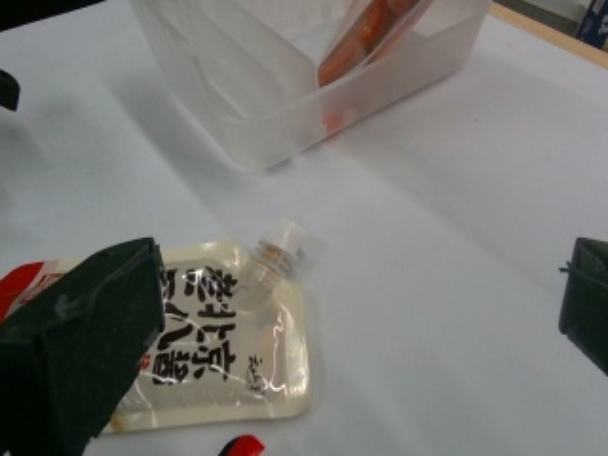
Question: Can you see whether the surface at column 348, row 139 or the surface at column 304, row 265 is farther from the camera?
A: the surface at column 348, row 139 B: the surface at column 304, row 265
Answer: A

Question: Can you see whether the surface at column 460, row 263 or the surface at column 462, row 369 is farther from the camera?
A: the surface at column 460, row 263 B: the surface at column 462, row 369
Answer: A

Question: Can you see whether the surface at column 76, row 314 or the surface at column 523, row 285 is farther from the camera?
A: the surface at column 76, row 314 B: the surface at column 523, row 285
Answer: B

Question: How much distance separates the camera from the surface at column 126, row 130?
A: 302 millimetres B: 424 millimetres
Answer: A

